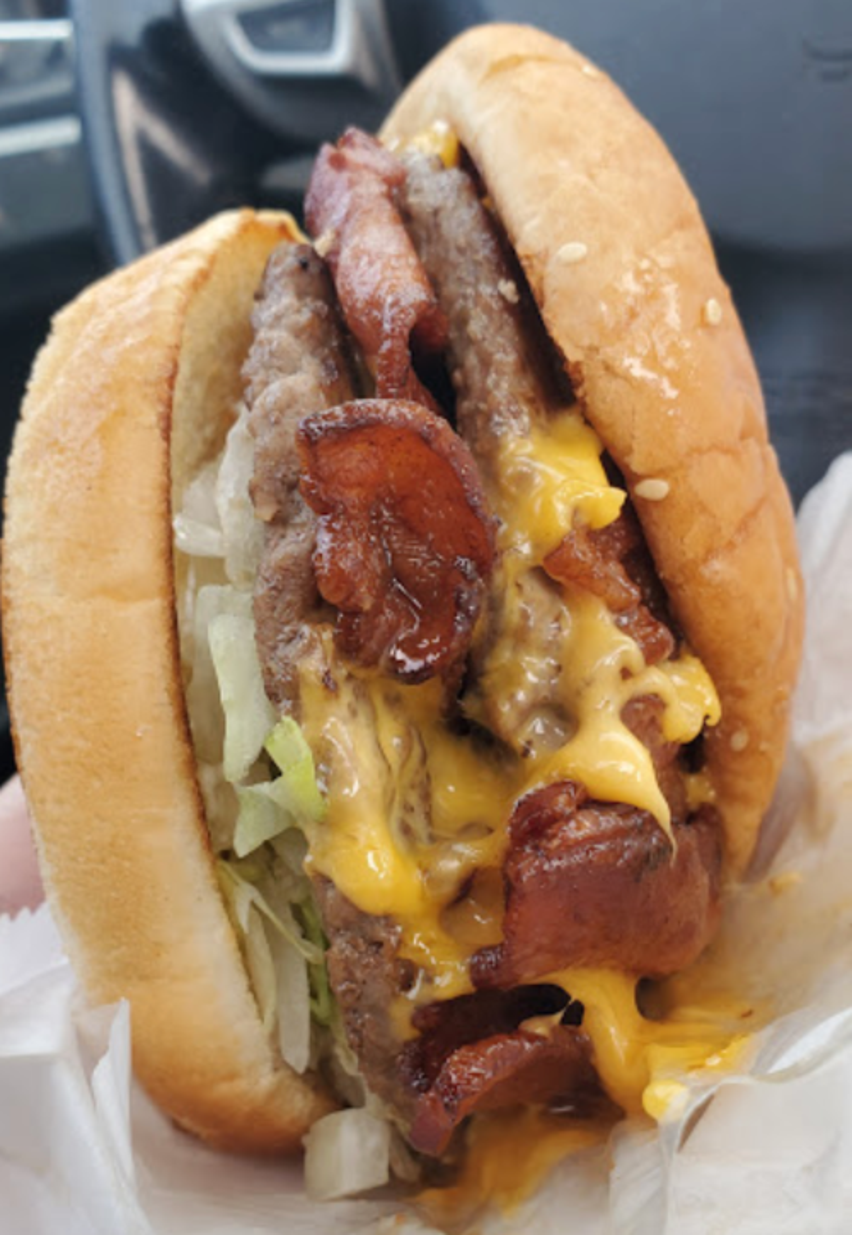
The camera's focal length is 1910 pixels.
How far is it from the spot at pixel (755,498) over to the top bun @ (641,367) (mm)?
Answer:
Approximately 24 mm.
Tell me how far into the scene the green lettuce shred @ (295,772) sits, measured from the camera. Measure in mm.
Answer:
About 227 mm.
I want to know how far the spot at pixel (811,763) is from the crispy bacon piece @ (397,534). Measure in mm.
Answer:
It's about 77 mm.
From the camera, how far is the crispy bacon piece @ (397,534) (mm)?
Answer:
Looks like 234 mm.
